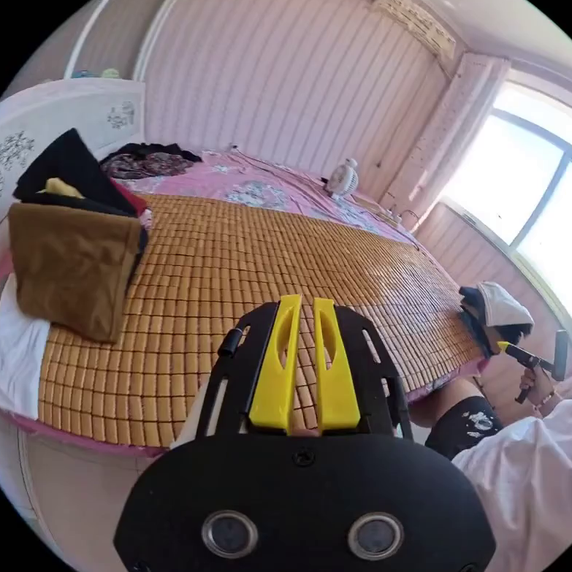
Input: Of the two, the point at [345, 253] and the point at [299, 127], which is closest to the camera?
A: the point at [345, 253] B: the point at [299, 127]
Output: A
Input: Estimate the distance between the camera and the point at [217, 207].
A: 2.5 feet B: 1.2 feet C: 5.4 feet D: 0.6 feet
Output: A
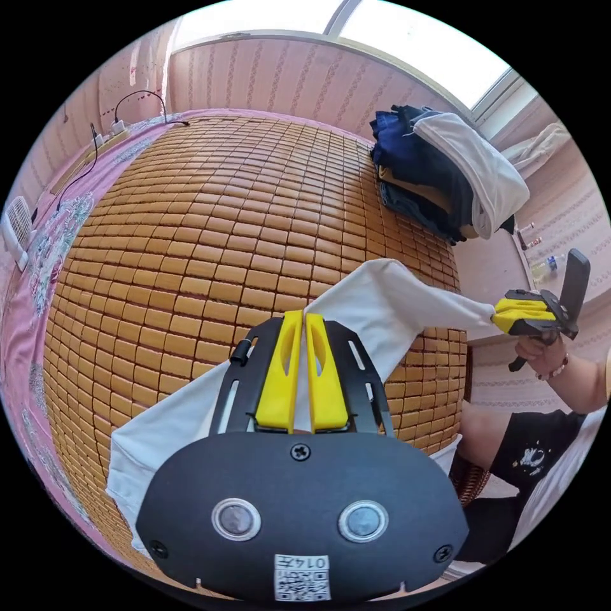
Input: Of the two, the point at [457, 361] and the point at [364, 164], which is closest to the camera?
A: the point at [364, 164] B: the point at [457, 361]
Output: B
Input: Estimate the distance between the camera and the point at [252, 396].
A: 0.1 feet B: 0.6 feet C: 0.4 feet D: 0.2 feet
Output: D
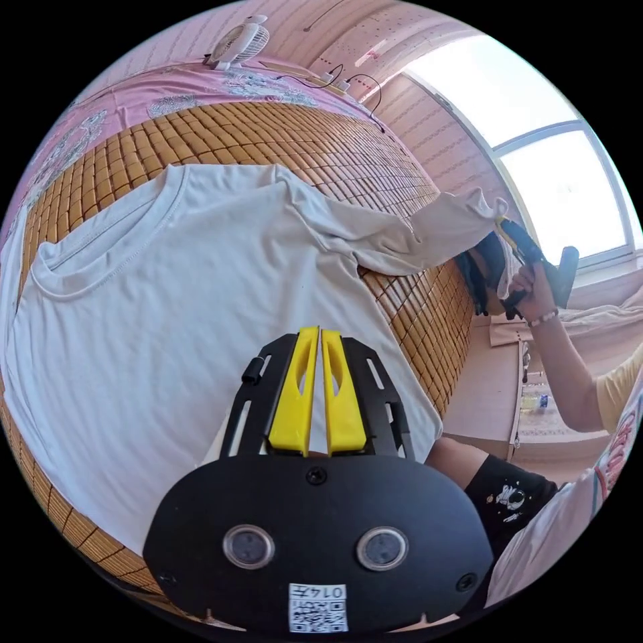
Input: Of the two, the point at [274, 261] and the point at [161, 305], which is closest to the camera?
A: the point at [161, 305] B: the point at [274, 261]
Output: A
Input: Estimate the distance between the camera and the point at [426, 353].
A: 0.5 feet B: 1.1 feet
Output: B
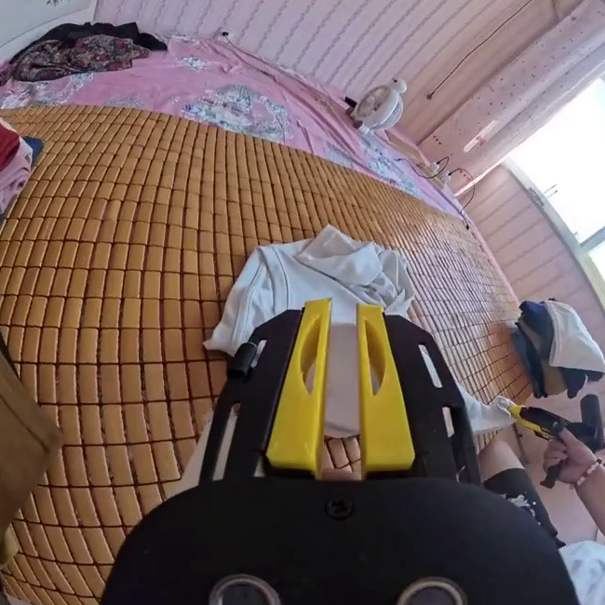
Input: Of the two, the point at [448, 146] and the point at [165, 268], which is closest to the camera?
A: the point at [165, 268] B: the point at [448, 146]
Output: A
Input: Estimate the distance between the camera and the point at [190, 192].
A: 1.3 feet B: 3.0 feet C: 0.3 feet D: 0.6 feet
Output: A
